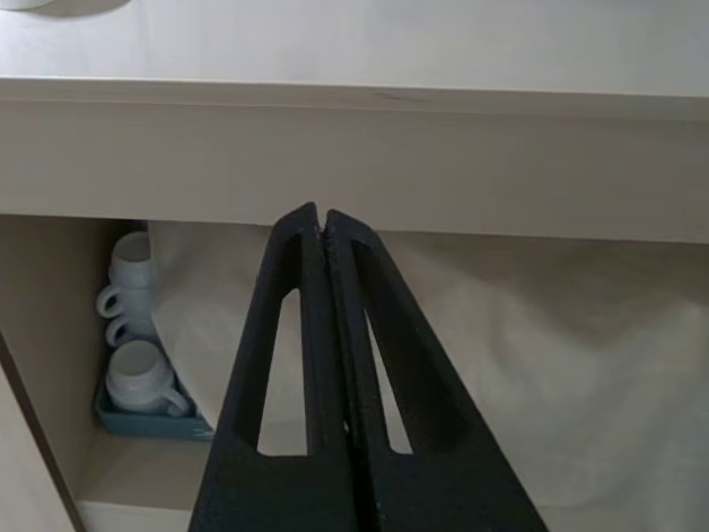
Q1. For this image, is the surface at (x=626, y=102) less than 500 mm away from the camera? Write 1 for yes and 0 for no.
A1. 1

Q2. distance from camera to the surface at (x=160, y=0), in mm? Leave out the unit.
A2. 463

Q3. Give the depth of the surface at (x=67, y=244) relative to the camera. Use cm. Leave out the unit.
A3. 67.8

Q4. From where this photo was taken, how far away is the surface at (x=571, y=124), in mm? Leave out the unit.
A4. 409

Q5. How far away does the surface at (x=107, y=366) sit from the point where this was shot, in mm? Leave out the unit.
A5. 798

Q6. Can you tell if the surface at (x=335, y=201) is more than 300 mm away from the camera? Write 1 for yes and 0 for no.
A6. 1

